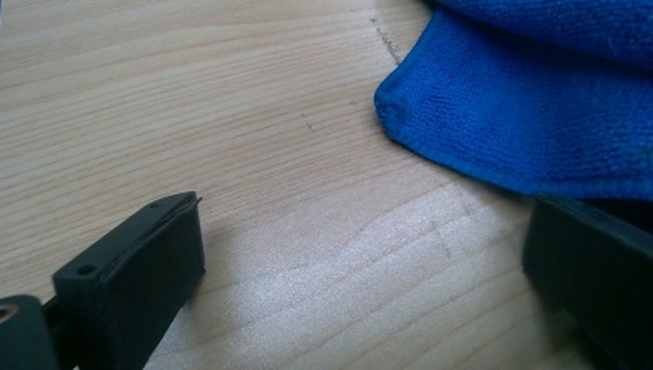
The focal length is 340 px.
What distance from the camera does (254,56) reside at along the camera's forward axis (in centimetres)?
13.5

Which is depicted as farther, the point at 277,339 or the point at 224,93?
the point at 224,93

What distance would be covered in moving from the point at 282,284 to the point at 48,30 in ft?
0.498

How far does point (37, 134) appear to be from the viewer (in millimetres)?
120

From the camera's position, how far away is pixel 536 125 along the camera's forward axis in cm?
11.0

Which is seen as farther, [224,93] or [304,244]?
[224,93]

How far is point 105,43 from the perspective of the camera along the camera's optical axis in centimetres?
13.9

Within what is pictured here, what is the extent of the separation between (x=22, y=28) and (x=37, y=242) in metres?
0.105

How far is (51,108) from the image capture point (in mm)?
125

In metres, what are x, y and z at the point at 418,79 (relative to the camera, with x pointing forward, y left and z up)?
(0.123, -0.033, 0.039)

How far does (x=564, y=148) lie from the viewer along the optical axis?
0.332ft

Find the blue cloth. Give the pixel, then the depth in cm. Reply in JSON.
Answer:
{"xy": [522, 116], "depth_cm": 11.4}

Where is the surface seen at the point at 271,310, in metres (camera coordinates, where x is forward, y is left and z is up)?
(0.092, 0.015, -0.035)

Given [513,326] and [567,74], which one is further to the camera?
[567,74]

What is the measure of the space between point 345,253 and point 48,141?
11.3cm

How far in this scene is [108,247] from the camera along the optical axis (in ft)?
0.201

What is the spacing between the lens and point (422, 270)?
0.096m
